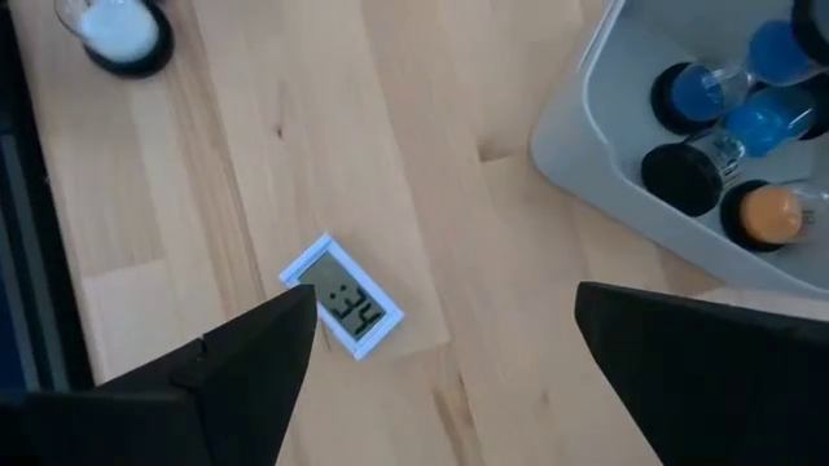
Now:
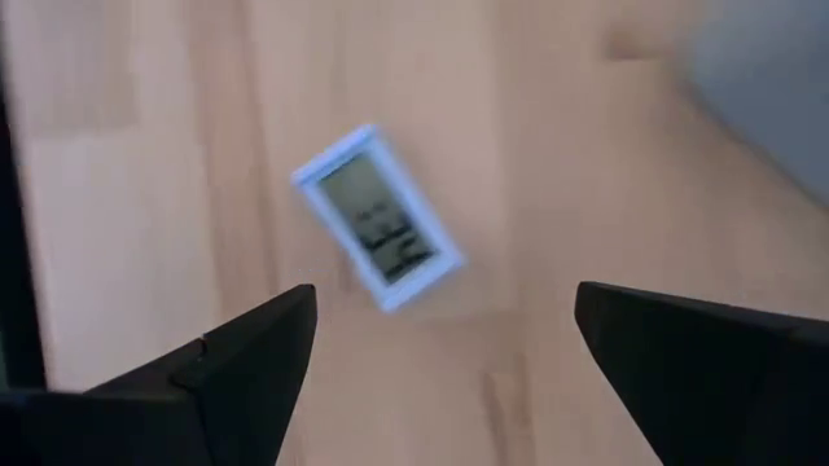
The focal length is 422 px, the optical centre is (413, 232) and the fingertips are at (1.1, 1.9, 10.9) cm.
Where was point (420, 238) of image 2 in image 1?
[373, 304]
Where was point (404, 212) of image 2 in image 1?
[360, 289]
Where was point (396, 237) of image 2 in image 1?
[357, 306]
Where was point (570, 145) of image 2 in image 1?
[467, 223]
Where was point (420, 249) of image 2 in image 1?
[374, 311]
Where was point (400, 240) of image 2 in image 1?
[360, 307]
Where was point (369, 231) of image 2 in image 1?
[338, 305]
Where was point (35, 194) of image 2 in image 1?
[89, 310]
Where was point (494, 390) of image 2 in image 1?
[445, 404]
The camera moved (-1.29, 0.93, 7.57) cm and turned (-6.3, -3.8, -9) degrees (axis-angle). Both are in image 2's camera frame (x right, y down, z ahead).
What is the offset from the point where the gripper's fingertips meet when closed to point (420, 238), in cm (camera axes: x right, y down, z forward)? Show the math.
Same point in image 1: (373, 304)
Lens distortion: small
With the camera's turn undone = (373, 304) rotated by (6.3, 3.8, 9) degrees = (394, 252)
Disparity in x = 394 - 420 = -26 px
Pixels from centre = 394 - 413 = -19 px
Depth = (focal length · move right - pixels from centre · move ahead) / disparity = (422 · (-1.29) - (-19) · 7.57) / (-26) = (-544.38 - (-143.83)) / (-26) = -400.55 / (-26) = 15.4 cm
Right of the camera = (x - centre x) · depth / focal length = (420 - 413) · 15.4 / 422 = 0.3 cm
Down from the camera = (y - centre y) · depth / focal length = (238 - 232) · 15.4 / 422 = 0.2 cm
From the fingertips = (right, down, depth) - fingertips = (0.3, 0.2, 15.4) - (1.1, 1.9, 10.9) = (-0.8, -1.7, 4.5) cm
Would closing now pinch that exact spot? no
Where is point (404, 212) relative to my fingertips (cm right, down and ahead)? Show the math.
Same point in image 1: (360, 289)
Lens distortion: small
With the camera's turn undone = (360, 289) rotated by (6.3, 3.8, 9) degrees = (384, 236)
Disparity in y = 236 - 212 = 24 px
Pixels from centre = 236 - 232 = 4 px
Depth = (focal length · move down - pixels from centre · move ahead) / disparity = (422 · 0.93 - 4 · 7.57) / 24 = (392.46 - 30.28) / 24 = 362.18 / 24 = 15.1 cm
Right of the camera = (x - centre x) · depth / focal length = (404 - 413) · 15.1 / 422 = -0.3 cm
Down from the camera = (y - centre y) · depth / focal length = (212 - 232) · 15.1 / 422 = -0.7 cm
From the fingertips = (right, down, depth) - fingertips = (-0.3, -0.7, 15.1) - (1.1, 1.9, 10.9) = (-1.4, -2.6, 4.2) cm
Would closing now pinch that exact spot? no
